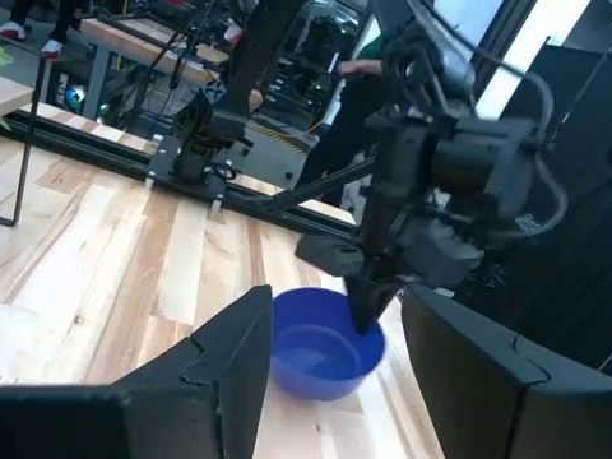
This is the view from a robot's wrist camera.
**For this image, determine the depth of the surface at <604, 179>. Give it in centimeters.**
Approximately 217.4 centimeters

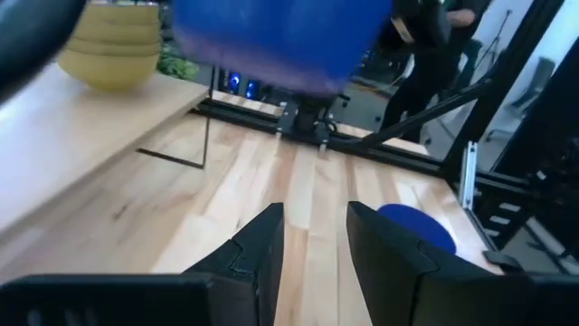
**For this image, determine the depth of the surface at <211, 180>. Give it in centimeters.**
Approximately 50.2 centimeters

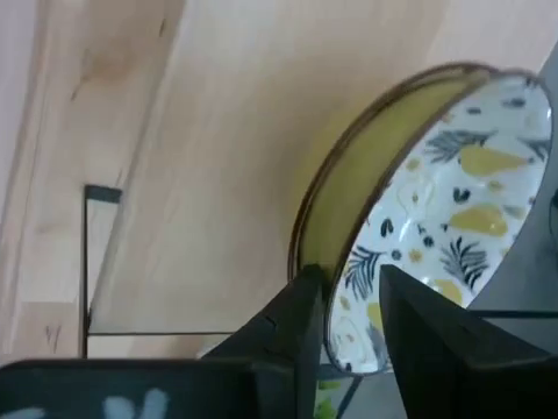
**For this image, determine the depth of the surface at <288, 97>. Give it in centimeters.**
Approximately 13.9 centimeters

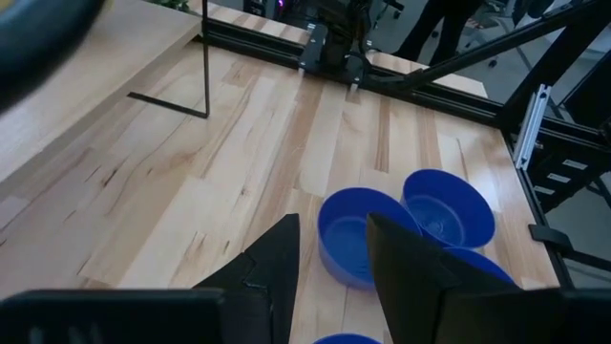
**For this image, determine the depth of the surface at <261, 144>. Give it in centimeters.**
Approximately 47.1 centimeters

